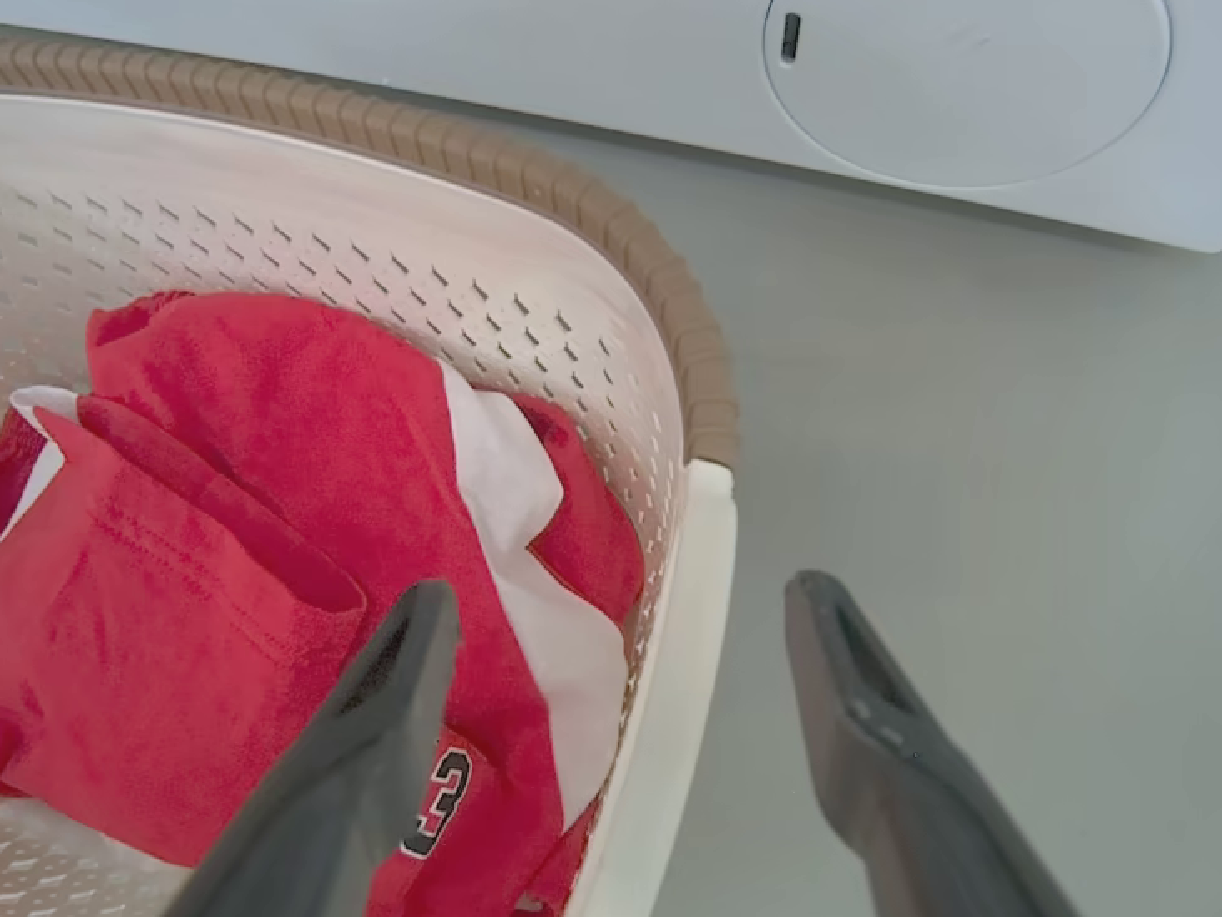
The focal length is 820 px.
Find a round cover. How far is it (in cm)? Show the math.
Pixel: (967, 42)
Opposite edges: (763, 41), (1169, 41)
Apparent size = 1169 - 763 = 406 px
True size ≈ 10.6 cm
Distance from the camera = focal length * true size / apparent size = 820 * 10.6 / 406 = 21.4 cm
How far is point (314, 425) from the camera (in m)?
0.228
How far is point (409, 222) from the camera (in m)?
0.192
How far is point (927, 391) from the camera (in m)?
0.303
